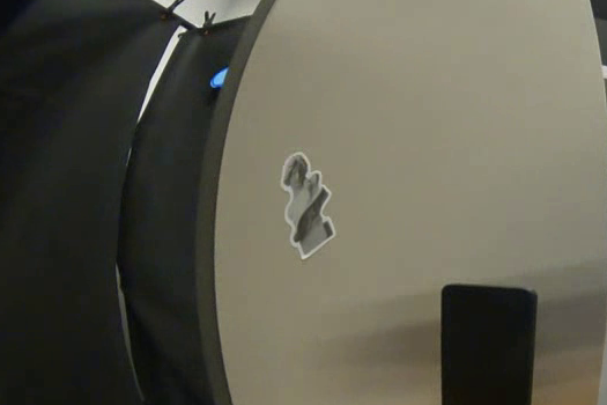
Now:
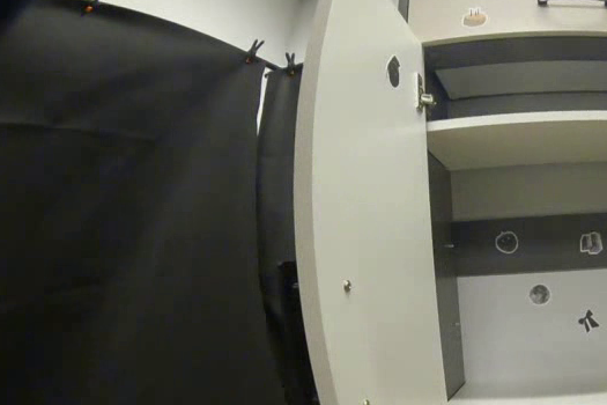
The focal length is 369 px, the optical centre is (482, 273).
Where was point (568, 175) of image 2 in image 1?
hidden
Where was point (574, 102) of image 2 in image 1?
hidden
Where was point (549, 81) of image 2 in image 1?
hidden
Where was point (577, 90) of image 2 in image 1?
hidden
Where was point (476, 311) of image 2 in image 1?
hidden
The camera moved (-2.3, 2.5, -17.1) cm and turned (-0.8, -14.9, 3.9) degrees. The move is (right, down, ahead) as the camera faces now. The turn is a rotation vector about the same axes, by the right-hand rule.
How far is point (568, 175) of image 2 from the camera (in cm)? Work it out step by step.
Match in image 1: hidden, so can't triangulate
Estimated depth ≈ 62.1 cm
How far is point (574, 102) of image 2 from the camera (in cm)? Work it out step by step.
Match in image 1: hidden, so can't triangulate
Estimated depth ≈ 59.9 cm
